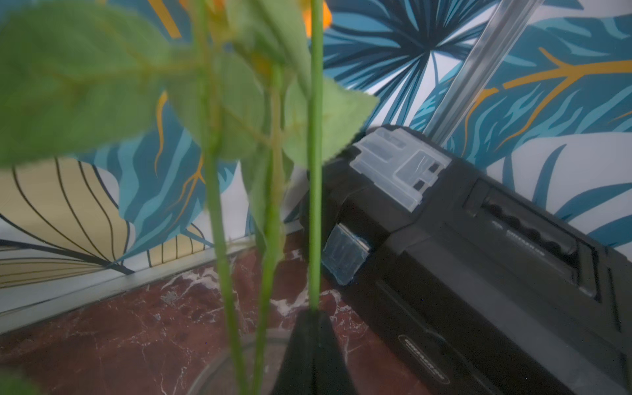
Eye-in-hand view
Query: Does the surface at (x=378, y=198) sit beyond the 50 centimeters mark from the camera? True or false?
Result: False.
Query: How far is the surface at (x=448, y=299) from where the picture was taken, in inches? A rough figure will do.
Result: 8 inches.
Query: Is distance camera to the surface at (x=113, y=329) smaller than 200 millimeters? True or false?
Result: False.
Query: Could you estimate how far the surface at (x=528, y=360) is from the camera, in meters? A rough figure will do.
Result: 0.17 meters.
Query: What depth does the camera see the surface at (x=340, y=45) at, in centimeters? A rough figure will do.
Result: 25 centimeters.
